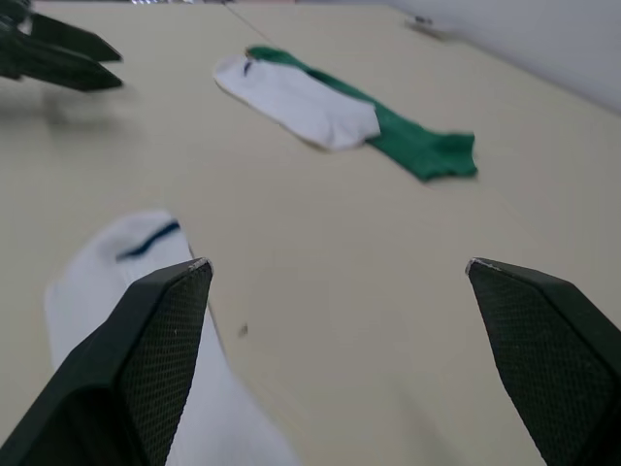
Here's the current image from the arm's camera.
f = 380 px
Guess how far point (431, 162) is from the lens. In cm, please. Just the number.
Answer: 37.2
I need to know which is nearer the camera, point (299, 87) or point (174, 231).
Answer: point (174, 231)
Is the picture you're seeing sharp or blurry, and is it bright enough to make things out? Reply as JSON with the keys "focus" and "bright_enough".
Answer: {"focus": "blurry", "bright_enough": true}
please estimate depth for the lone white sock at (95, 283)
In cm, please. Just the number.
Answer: 21.6
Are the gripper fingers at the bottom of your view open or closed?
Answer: Open, with nothing between them
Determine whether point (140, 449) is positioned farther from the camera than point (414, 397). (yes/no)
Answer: no
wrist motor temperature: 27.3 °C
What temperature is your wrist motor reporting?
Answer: 27.3 °C
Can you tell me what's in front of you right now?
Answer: I see a pale tabletop with a white sock near my gripper, a white and a green sock lying together farther off, and part of another dark gripper at the upper left.
